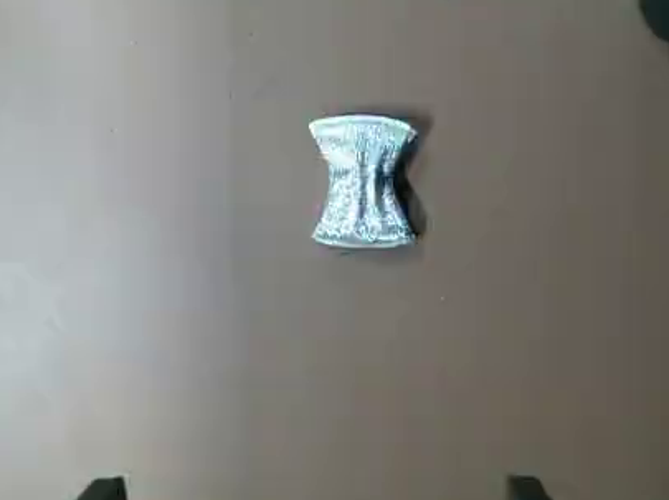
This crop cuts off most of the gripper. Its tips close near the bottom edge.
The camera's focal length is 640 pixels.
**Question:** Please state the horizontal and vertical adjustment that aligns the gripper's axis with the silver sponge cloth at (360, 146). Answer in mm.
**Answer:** right: 10 mm, up: 107 mm

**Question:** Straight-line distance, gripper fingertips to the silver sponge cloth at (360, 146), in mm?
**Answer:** approx 444 mm

